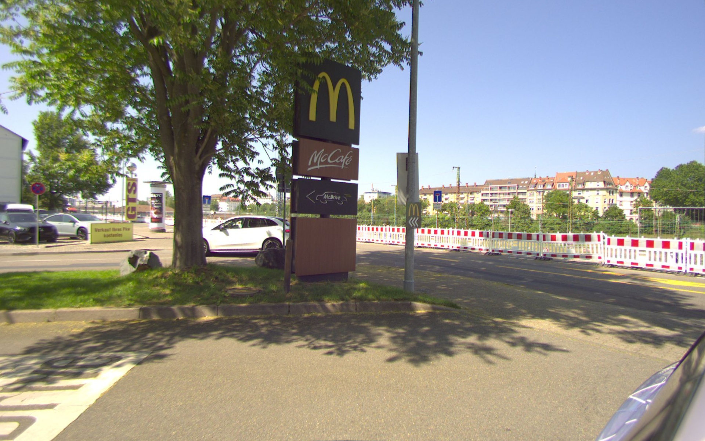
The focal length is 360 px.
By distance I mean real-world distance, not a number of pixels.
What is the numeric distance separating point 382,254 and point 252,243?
5590 mm

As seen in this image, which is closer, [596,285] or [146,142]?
[146,142]

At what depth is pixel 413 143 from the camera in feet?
23.2

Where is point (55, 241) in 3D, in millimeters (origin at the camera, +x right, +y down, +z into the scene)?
(-17260, 1460, 21510)

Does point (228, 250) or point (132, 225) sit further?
point (132, 225)

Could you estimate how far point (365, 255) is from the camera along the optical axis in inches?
625

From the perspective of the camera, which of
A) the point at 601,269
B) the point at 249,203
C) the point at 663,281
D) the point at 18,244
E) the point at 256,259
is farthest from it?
the point at 18,244

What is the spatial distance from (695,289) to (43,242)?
29.3 m

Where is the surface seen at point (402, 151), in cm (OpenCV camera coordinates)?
(109, -123, 723)

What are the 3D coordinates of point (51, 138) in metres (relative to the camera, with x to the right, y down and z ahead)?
(-46.35, -11.68, 57.06)

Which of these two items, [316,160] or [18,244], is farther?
[18,244]

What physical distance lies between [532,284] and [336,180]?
20.2 ft

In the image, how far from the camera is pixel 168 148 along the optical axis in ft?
22.1

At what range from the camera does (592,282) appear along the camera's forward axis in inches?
385

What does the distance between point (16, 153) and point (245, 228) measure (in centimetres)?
6148

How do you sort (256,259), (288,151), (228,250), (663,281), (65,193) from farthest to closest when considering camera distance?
(65,193) > (228,250) > (663,281) > (256,259) > (288,151)

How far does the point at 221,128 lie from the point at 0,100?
6.54 metres

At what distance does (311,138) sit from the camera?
7.37 m

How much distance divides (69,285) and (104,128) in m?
5.59

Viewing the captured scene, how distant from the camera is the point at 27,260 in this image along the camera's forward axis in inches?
539

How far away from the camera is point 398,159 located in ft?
23.7

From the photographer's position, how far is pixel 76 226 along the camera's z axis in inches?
903

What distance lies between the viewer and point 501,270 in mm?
11774
